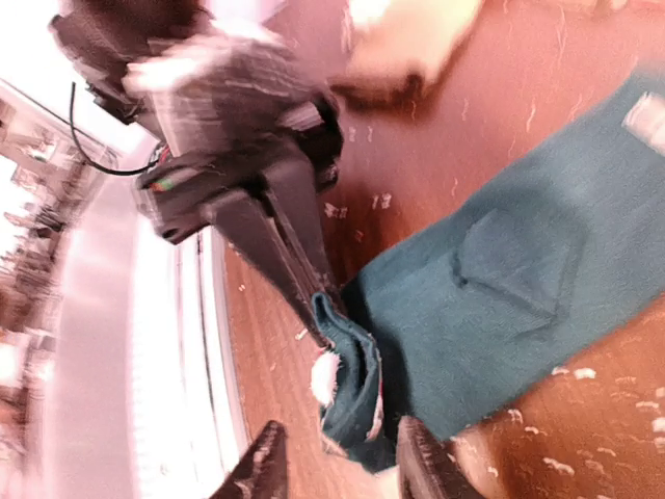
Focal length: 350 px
| estimated 3D distance, the point at (x=529, y=225) to the point at (x=434, y=17) | 185 millimetres |
| the point at (x=529, y=225) vs the point at (x=125, y=342) farther | the point at (x=125, y=342) |
| camera-to-point at (x=513, y=297) distance | 125 millimetres |
| the point at (x=84, y=406) or the point at (x=367, y=424) farther away | the point at (x=84, y=406) |
| farther from camera (the point at (x=434, y=17) vs the point at (x=554, y=299)) | the point at (x=434, y=17) |
| estimated 3D distance, the point at (x=513, y=297) to the point at (x=554, y=299) | 16 millimetres |
| est. distance the point at (x=367, y=424) to the point at (x=84, y=406) | 372 millimetres |
